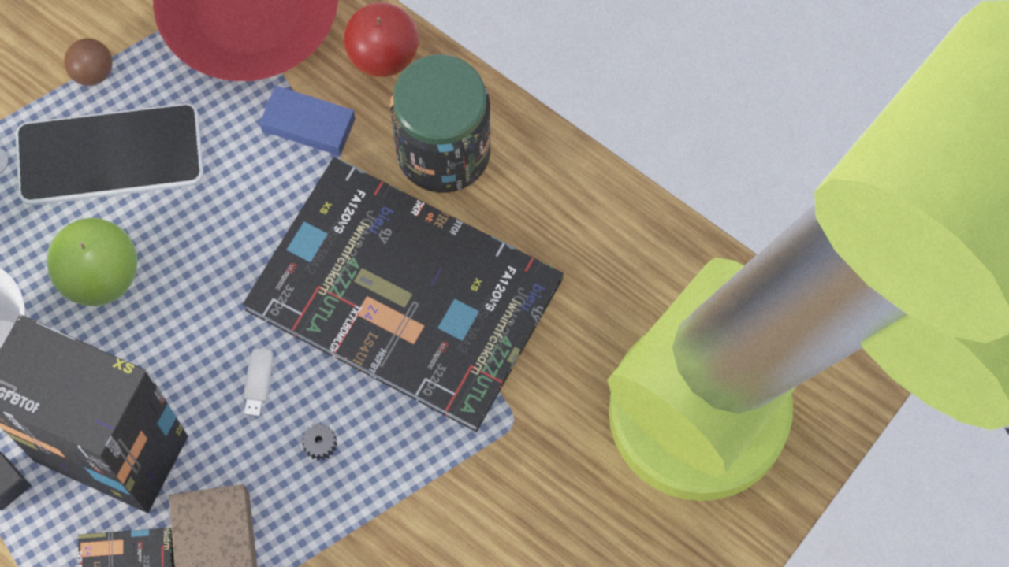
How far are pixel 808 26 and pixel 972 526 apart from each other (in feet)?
2.175

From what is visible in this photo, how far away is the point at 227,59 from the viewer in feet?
5.164

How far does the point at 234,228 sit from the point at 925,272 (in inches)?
31.55

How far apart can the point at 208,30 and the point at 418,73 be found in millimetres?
231

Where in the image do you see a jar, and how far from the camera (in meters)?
(441, 123), 1.444 meters

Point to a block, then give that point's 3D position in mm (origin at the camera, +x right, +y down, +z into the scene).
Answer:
(307, 120), at (-162, -134, 1545)

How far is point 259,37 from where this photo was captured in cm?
158.7

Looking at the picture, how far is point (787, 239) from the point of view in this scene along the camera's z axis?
1046 mm

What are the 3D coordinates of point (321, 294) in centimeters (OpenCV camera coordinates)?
(-14.7, 0.9, 149.7)

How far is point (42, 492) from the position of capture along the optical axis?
57.50 inches

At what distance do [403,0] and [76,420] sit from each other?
1.203m

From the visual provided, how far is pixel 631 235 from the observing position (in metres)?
1.533

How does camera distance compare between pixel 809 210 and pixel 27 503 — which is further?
pixel 27 503

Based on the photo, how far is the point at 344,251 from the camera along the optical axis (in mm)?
1509

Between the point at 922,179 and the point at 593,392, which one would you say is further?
the point at 593,392

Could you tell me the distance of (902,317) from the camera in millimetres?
993

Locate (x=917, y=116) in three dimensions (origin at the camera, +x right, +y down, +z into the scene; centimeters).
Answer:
(18.3, -7.4, 83.1)

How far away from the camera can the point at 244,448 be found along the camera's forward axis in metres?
1.472
